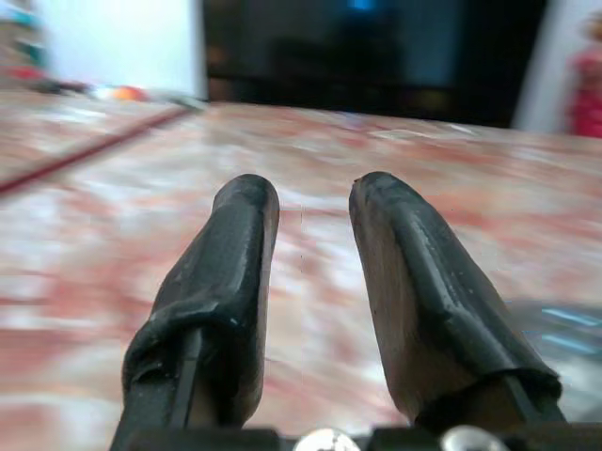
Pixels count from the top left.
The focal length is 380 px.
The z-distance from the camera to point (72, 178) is 0.45 m.
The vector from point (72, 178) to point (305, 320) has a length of 0.36 m.
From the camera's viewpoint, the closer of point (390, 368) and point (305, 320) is point (390, 368).
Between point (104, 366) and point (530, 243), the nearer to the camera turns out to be point (104, 366).
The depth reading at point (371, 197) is 0.09 m.
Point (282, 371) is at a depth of 0.21 m.
